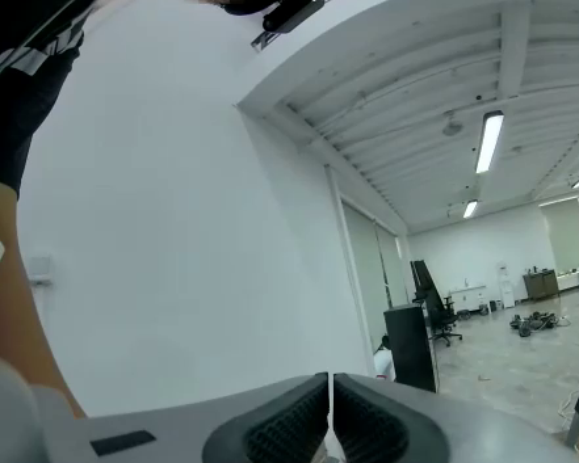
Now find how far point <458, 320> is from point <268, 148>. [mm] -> Roughly 5393 mm.
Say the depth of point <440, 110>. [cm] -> The depth is 155.3 cm.
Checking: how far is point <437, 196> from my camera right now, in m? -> Close to 3.248 m.
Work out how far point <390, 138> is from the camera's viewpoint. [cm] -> Looks like 201.7 cm.
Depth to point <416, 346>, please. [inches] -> Approximately 55.4 in.
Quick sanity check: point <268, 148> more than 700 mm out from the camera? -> Yes
